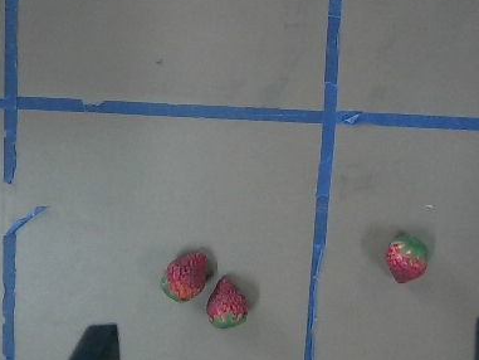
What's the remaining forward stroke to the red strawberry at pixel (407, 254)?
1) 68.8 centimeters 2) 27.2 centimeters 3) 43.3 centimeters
2
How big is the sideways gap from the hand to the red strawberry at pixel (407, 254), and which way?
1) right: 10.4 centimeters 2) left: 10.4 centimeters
1
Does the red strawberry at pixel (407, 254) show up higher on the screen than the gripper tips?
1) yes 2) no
1
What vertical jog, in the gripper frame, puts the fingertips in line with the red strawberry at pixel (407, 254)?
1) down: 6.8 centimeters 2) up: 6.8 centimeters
1
